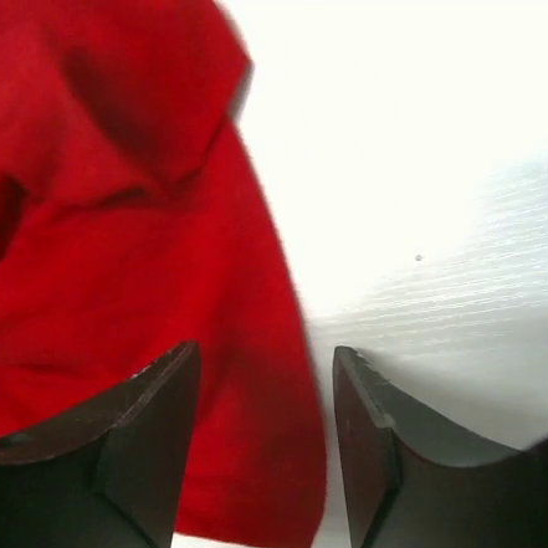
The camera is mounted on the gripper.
Determine how far the end effector tips are from the red cloth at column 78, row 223.
Around 8.9 cm
